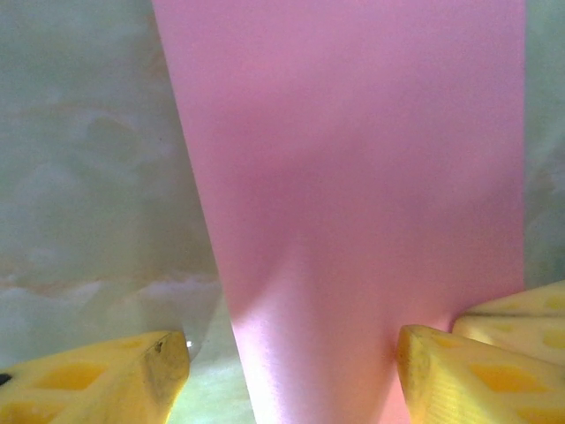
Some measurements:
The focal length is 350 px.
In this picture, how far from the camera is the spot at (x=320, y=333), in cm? 9.6 cm
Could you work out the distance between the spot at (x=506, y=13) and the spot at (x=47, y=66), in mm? 108 mm
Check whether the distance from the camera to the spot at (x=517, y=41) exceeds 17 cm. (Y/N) N
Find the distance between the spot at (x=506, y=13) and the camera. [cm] 8.7 cm
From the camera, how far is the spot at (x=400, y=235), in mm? 94 mm
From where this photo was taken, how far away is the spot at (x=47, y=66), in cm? 7.1 cm
